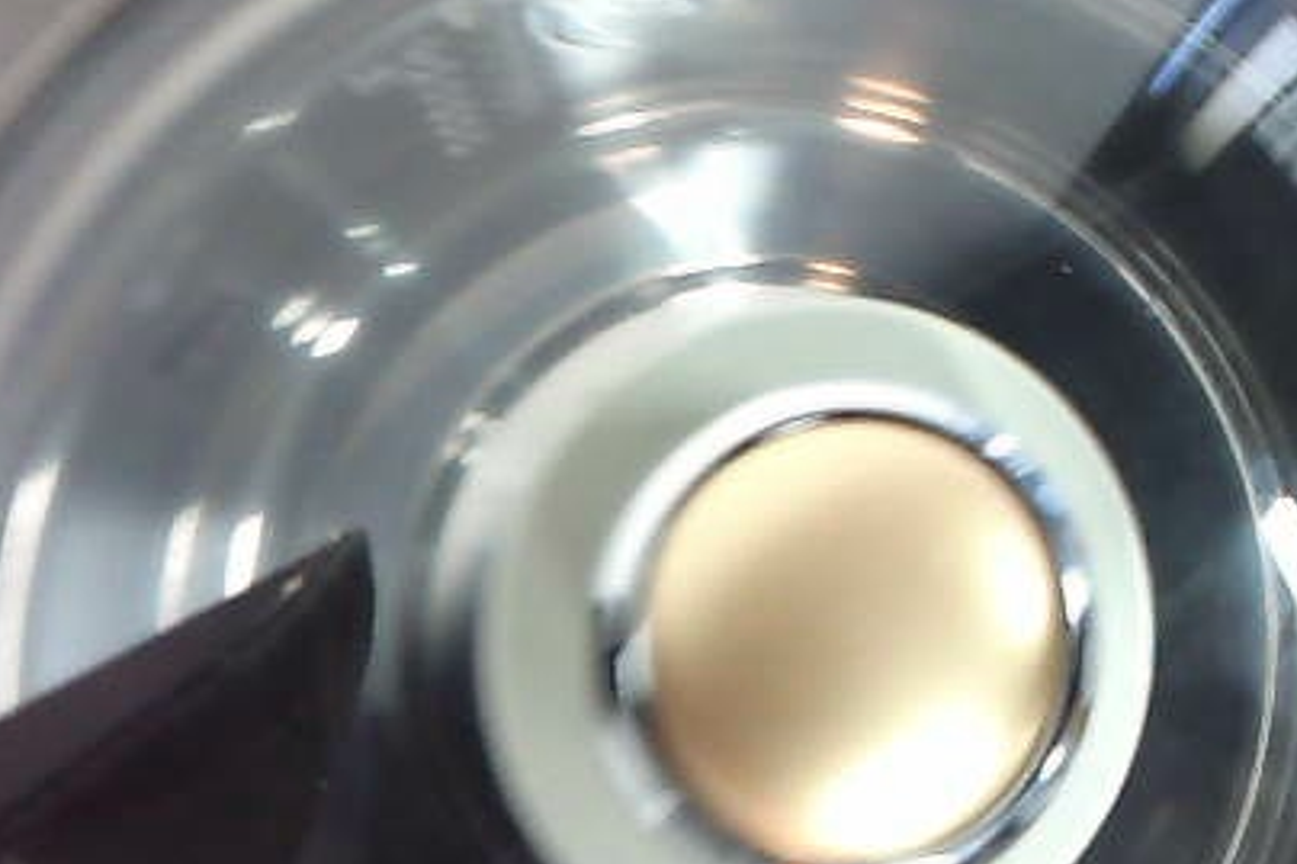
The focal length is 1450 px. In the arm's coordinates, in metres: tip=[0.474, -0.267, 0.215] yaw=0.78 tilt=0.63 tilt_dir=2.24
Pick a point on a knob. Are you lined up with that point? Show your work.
Knob: at (836, 650)
Going straight down, the gripper lands at: (860, 579)
Error right in the picture ≈ -0.002 m
Error up in the picture ≈ -0.006 m
Picture right, in the arm's axes = (cos(yaw), sin(yaw)) = (cos(0.78), sin(0.78)) = (0.711, 0.703)
Picture up, in the arm's axes = (-sin(yaw), cos(yaw)) = (-0.703, 0.711)
Move = error right * picture right + error up * picture up = -0.002 * (0.711, 0.703) + (-0.006) * (-0.703, 0.711) = (0.003, -0.006) m
New position = tip + move = (0.474, -0.267) + (0.003, -0.006) = (0.477, -0.273) m
Length of the move = sqrt(0.003^2 + (-0.006)^2) = 0.007 m
Lined up (within 0.02 m)? 0.007 < 0.02, so yes
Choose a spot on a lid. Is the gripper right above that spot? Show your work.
Lid: at (778, 316)
Going straight down, the gripper lands at: (860, 579)
Error right in the picture ≈ -0.007 m
Error up in the picture ≈ 0.030 m
Picture right, in the arm's axes = (cos(yaw), sin(yaw)) = (cos(0.78), sin(0.78)) = (0.711, 0.703)
Picture up, in the arm's axes = (-sin(yaw), cos(yaw)) = (-0.703, 0.711)
Move = error right * picture right + error up * picture up = -0.007 * (0.711, 0.703) + 0.030 * (-0.703, 0.711) = (-0.026, 0.016) m
New position = tip + move = (0.474, -0.267) + (-0.026, 0.016) = (0.448, -0.251) m
Length of the move = sqrt((-0.026)^2 + 0.016^2) = 0.031 m
Lined up (within 0.02 m)? 0.031 >= 0.02, so no
